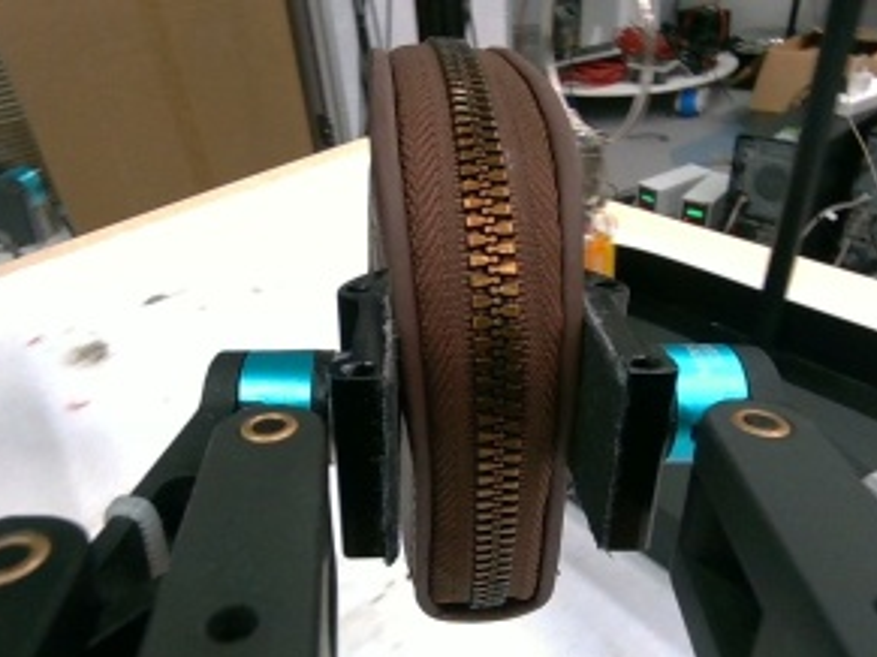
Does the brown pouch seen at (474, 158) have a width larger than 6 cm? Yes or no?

no

